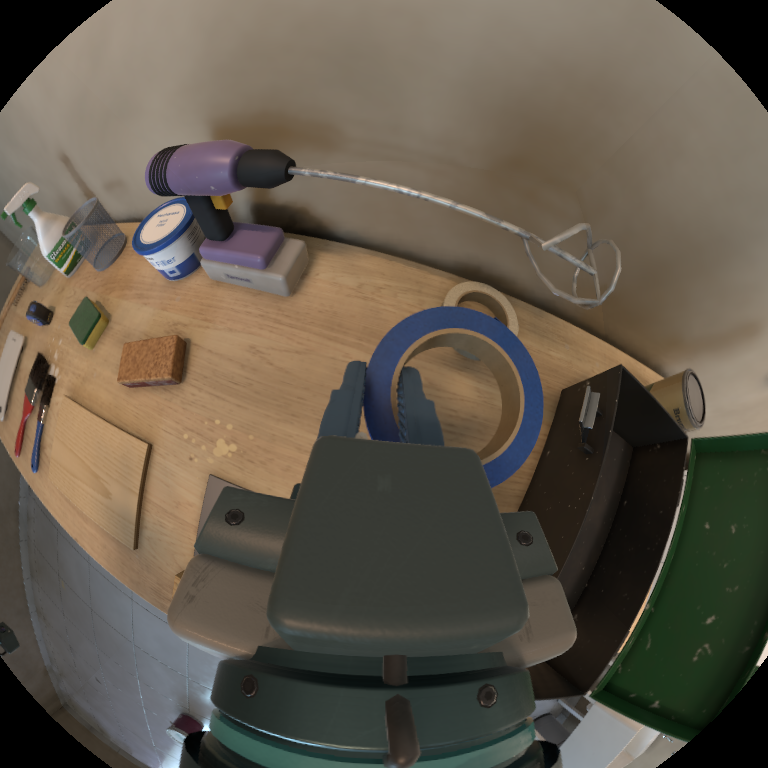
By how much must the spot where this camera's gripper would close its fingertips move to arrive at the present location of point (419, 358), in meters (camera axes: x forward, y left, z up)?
(0.189, -0.046, 0.028)

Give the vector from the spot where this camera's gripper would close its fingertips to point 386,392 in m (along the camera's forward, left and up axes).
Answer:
(-0.015, -0.002, -0.009)

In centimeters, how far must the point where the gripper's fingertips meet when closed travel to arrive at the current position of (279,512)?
11.9

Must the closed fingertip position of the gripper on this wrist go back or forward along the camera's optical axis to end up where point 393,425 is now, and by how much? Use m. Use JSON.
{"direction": "back", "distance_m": 0.019}

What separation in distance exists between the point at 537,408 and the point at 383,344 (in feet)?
0.34

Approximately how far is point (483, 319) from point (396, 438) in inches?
3.58

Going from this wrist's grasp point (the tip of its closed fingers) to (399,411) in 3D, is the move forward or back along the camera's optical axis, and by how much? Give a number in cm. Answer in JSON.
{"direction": "back", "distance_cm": 2.4}

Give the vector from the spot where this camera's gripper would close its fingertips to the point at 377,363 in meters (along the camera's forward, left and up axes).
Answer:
(-0.012, 0.003, 0.007)

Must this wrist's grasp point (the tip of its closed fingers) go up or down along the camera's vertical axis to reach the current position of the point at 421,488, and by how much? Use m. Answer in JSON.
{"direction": "down", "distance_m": 0.020}

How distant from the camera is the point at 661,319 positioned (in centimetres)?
30.6

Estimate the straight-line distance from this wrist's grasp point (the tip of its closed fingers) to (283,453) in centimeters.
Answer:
20.0

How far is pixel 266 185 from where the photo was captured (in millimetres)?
197

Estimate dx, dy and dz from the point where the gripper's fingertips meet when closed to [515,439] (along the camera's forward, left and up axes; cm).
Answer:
(-1.6, -7.8, -3.7)

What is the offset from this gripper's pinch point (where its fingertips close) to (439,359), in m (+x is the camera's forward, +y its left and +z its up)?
(0.192, -0.073, 0.027)

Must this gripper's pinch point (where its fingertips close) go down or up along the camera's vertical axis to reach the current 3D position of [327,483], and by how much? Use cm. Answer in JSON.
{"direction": "down", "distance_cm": 1.9}

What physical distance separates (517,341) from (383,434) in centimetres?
10.3

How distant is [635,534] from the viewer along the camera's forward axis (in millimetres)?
259

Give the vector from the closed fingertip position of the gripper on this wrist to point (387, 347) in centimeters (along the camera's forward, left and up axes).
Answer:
(-1.0, -0.3, 1.6)

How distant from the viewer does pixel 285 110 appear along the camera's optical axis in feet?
0.65

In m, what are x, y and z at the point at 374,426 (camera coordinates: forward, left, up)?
(0.149, 0.005, -0.023)
